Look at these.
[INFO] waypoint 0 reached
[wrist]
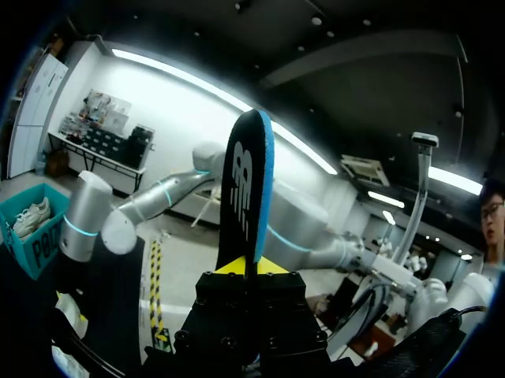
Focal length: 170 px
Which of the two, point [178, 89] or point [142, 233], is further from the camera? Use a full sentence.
Of point [178, 89] and point [142, 233], the one sitting further away is point [178, 89].
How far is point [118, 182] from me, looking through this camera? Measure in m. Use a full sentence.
The distance between the lens and point [118, 182] is 2.35 m.
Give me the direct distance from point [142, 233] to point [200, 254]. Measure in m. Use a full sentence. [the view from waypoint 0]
The distance from point [142, 233] to point [200, 254] is 0.92 m.
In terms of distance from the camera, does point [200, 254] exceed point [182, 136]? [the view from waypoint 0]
Nope
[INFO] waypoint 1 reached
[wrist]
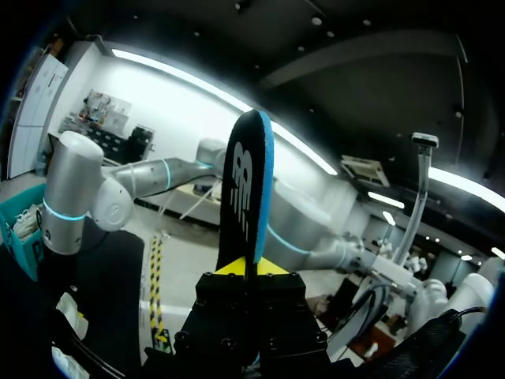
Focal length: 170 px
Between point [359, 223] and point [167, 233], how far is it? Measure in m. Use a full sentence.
The straight-line distance between point [167, 233] and point [359, 223] is 6.76 m.
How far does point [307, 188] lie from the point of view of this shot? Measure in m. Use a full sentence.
In this image, the depth of point [307, 188] is roughly 4.17 m.
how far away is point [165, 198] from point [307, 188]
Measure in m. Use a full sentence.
A string stretched from point [307, 188] to point [165, 198] would measure 3.34 m.
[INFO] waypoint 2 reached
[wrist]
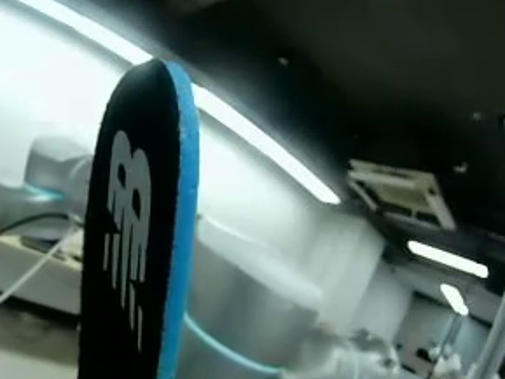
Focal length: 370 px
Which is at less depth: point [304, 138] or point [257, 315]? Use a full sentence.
Comparing point [304, 138] and point [257, 315], the smaller distance from the camera belongs to point [257, 315].
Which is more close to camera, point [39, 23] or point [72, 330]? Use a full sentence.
Between point [39, 23] and point [72, 330], the one that comes first in depth is point [39, 23].
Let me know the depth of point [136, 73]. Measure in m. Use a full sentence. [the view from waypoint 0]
From where the picture was taken, point [136, 73] is about 1.87 m away.
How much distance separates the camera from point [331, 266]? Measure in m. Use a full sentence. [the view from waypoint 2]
Measured from the camera, point [331, 266] is 4.66 m away.
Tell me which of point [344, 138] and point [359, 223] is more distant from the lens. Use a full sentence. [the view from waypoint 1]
When point [344, 138] and point [359, 223] are compared by camera distance, the farther is point [359, 223].
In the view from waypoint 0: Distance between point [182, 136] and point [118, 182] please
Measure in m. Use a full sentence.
The distance of point [182, 136] from point [118, 182] is about 1.52 m.
